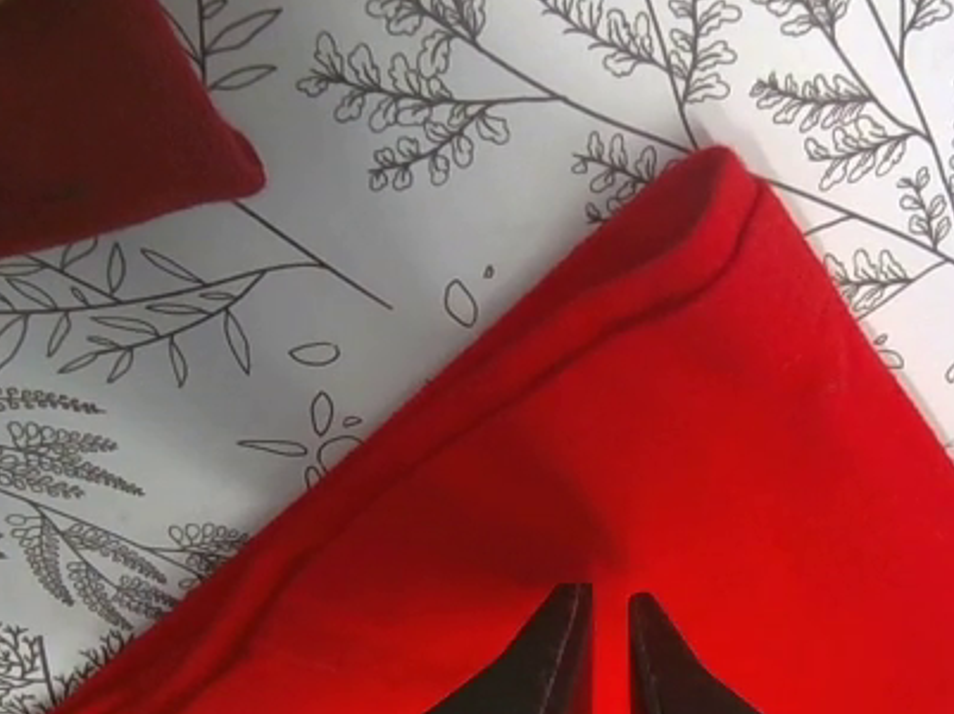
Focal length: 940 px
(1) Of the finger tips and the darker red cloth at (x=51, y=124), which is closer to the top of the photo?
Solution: The darker red cloth at (x=51, y=124).
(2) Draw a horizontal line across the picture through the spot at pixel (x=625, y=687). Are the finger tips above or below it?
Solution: Above.
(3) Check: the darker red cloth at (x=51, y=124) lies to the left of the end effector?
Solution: Yes.
